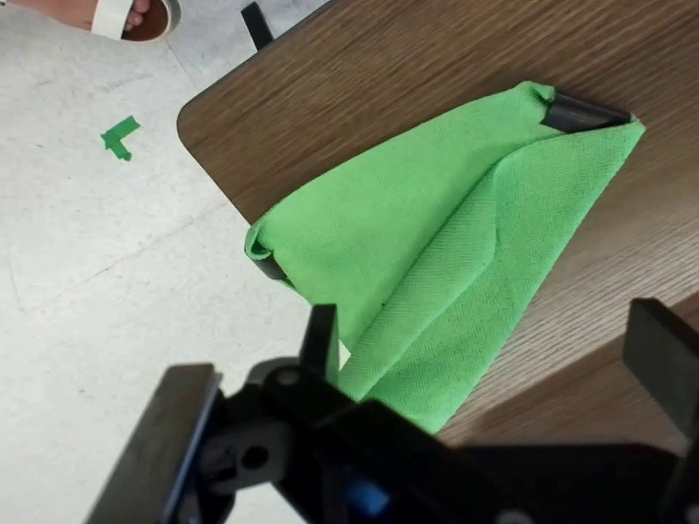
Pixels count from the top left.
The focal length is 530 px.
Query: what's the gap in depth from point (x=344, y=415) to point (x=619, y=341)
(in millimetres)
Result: about 273 mm
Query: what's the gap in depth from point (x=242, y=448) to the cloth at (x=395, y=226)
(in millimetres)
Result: about 221 mm
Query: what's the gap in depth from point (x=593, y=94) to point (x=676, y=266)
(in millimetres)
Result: about 46 mm
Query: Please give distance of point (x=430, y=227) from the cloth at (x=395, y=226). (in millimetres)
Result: about 22 mm
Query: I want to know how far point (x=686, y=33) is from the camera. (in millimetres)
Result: about 282 mm
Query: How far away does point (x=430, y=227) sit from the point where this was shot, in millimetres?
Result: about 324 mm
